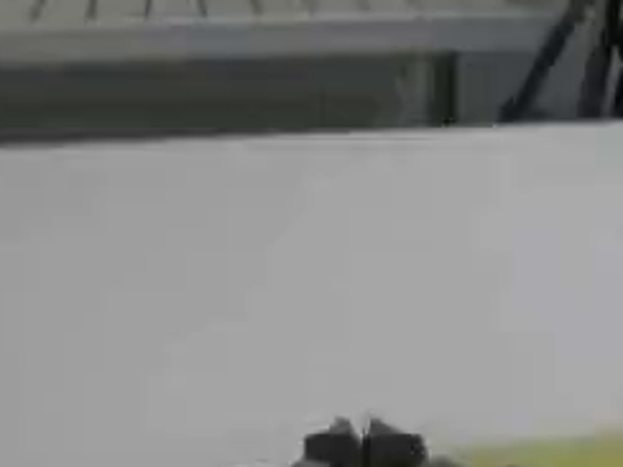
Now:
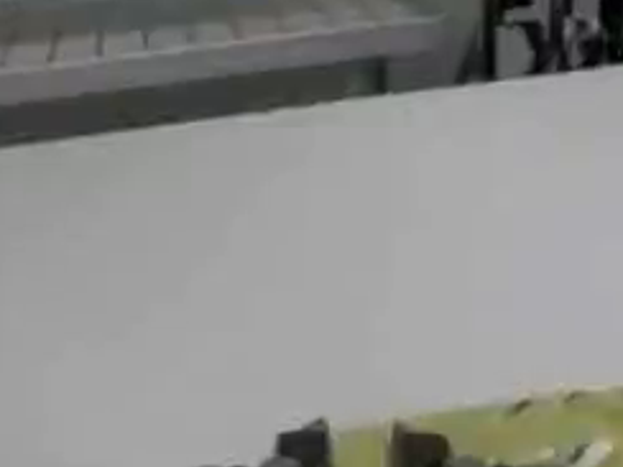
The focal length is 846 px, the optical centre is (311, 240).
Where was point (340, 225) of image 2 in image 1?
[516, 337]
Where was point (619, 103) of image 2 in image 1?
out of view
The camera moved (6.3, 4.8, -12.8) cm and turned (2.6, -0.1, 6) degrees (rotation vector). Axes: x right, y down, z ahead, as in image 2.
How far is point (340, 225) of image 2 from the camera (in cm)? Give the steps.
Match in image 1: (516, 337)
Lens distortion: small
With the camera's turn undone = (516, 337) rotated by (-2.6, 0.1, -6) degrees = (530, 354)
Disparity in x = 530 - 340 = 190 px
Pixels from centre = 530 - 311 = 219 px
Depth = (focal length · move right - pixels from centre · move ahead) / disparity = (846 · 6.3 - 219 · (-12.8)) / 190 = (5329.8 - (-2803.2)) / 190 = 8133 / 190 = 42.8 cm
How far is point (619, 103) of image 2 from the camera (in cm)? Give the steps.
Match in image 1: out of view, so can't triangulate
Depth ≈ 56.1 cm
